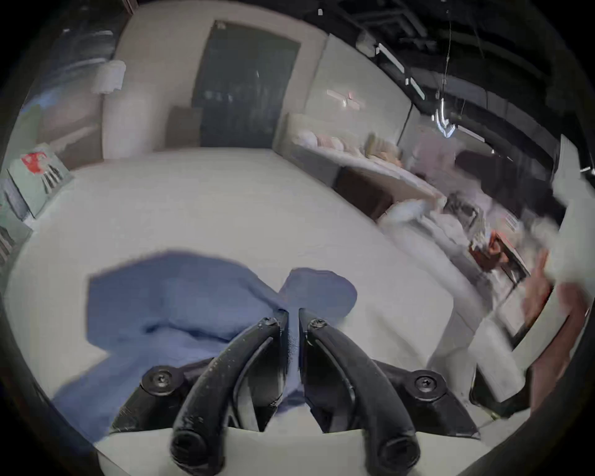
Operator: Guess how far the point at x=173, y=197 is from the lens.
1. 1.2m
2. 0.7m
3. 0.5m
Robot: 3
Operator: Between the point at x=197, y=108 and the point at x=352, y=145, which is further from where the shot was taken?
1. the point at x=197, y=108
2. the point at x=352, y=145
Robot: 2
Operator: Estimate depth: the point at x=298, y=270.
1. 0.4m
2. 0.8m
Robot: 1
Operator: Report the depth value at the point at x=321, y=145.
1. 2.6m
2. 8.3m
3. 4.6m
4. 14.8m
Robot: 1
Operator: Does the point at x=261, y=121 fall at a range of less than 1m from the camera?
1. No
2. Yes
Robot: 1
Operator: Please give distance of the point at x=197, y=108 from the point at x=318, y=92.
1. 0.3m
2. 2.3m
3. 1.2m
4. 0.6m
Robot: 2
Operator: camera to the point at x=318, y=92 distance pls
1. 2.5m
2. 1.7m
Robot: 1
